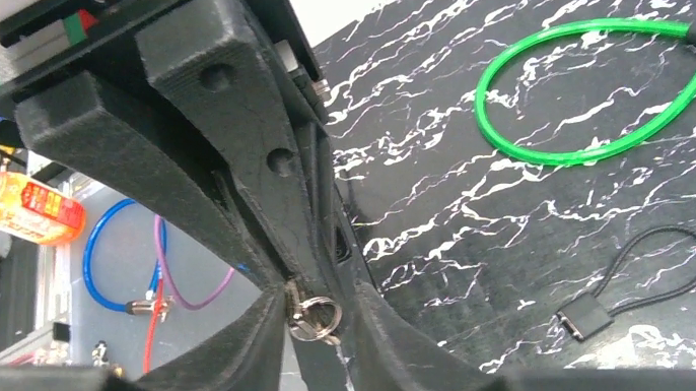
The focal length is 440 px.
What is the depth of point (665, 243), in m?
0.398
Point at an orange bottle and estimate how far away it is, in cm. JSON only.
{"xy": [19, 204], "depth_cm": 69.8}
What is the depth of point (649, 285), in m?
0.391
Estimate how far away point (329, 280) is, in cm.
15.5
